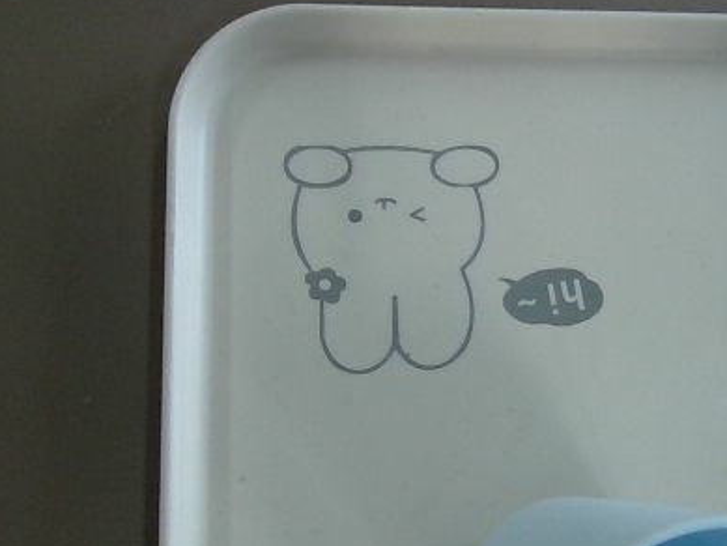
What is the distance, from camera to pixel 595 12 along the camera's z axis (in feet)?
0.808

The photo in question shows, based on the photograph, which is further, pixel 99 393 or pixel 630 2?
pixel 630 2

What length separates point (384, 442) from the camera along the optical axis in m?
0.233

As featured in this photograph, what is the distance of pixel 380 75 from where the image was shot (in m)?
0.246

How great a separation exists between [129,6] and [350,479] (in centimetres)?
14.3

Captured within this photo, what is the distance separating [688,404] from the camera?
9.37 inches

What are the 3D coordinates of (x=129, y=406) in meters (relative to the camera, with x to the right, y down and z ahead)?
(-0.060, 0.034, 0.232)

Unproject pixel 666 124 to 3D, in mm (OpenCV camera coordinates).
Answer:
(89, -44, 248)

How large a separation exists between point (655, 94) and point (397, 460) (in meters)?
0.129

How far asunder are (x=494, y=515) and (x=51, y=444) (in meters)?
0.116

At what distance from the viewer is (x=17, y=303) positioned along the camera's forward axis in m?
0.235

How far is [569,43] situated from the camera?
0.814 feet

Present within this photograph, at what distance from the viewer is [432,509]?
0.759 feet

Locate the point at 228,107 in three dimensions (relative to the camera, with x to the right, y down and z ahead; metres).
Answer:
(-0.037, -0.045, 0.241)

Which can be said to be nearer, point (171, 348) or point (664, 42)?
point (171, 348)

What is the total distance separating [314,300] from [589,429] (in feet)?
0.273

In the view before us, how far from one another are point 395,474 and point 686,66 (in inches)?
5.74

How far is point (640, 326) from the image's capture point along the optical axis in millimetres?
240

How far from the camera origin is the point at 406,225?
0.791 ft

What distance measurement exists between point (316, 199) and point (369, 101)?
0.032 metres

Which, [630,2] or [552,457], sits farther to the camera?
[630,2]
